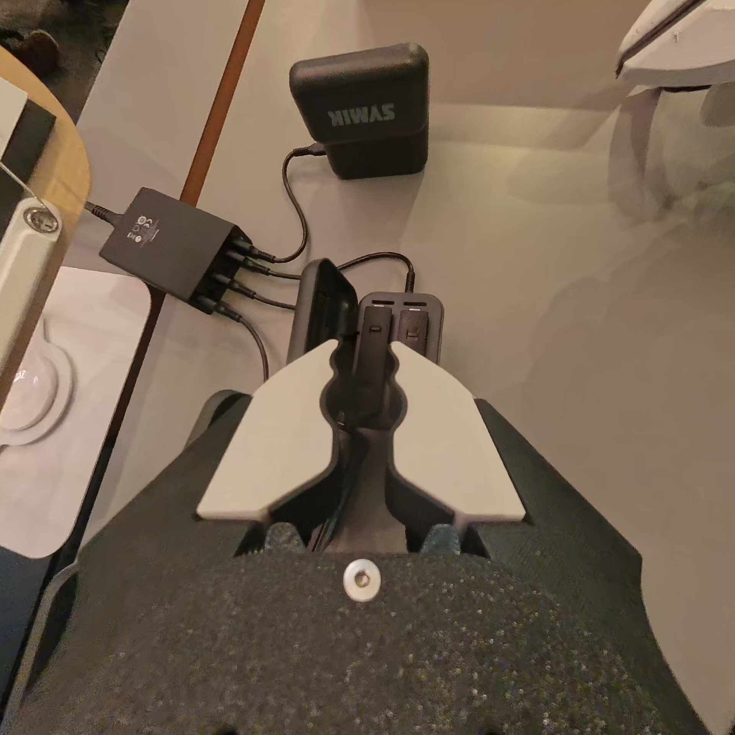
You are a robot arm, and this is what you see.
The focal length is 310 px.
(1) Does the spot at column 569, row 406 sit beyond the 76 mm mark from the camera?
Solution: yes
(2) the camera and the spot at column 441, row 320 more than 80 mm apart?
Solution: yes
(3) From the camera, how far is the spot at column 714, row 104?
Solution: 122 mm
(4) Give the depth of the spot at column 564, row 532 relative to the camera.
Solution: 60 mm
